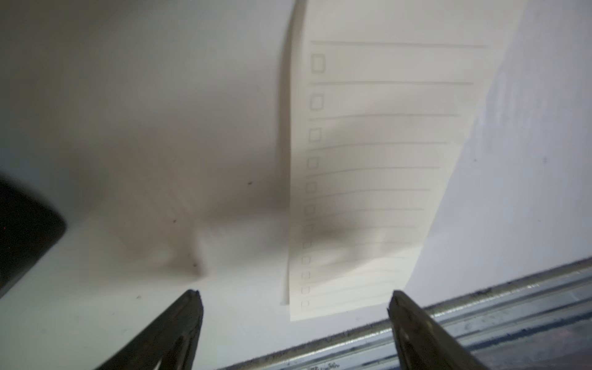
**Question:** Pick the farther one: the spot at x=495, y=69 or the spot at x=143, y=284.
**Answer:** spot at x=143, y=284

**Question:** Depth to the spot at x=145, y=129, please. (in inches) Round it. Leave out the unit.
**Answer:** 3

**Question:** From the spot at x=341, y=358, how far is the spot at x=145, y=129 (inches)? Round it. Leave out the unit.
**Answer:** 7

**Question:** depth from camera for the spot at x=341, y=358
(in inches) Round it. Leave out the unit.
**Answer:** 6

